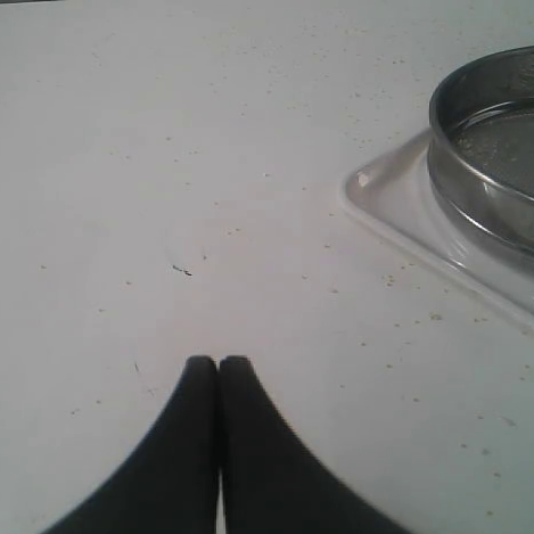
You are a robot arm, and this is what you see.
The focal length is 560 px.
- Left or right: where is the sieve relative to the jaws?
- Should be right.
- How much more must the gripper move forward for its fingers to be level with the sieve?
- 31.2 centimetres along the approach axis.
